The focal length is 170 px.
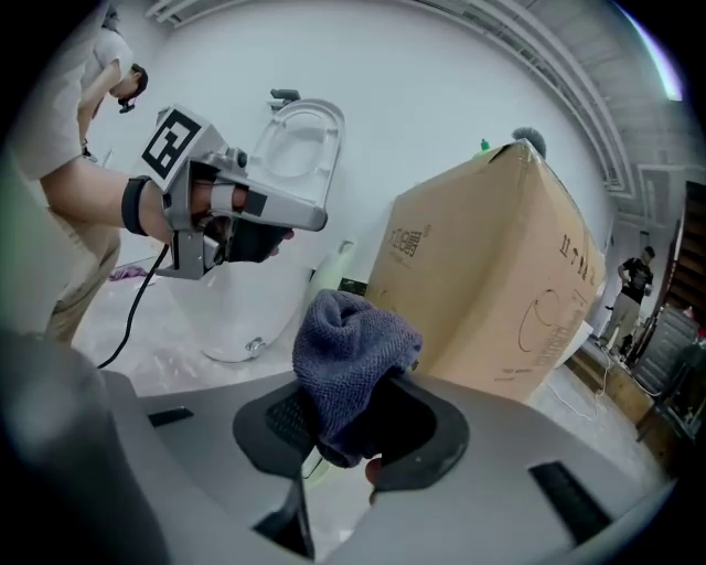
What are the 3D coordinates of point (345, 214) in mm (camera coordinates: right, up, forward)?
(-45, 393, 901)

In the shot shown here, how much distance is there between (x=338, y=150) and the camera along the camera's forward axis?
566 millimetres

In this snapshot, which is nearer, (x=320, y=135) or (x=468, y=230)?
(x=468, y=230)

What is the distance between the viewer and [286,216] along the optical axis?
0.133 m

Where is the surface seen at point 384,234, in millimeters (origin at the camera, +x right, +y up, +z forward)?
(177, 285, 927)

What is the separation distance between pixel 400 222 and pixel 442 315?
0.476 meters

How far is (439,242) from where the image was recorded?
339 mm

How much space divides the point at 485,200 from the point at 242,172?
353 millimetres

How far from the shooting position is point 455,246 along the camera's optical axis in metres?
0.285

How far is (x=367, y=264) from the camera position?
3.319 feet

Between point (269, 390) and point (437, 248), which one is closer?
point (269, 390)

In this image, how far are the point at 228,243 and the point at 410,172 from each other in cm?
99.1

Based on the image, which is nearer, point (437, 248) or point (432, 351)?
point (432, 351)

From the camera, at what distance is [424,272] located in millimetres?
379

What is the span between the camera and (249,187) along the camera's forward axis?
10.9cm

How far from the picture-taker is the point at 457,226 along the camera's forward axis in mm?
286

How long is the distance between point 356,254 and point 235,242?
2.795 feet
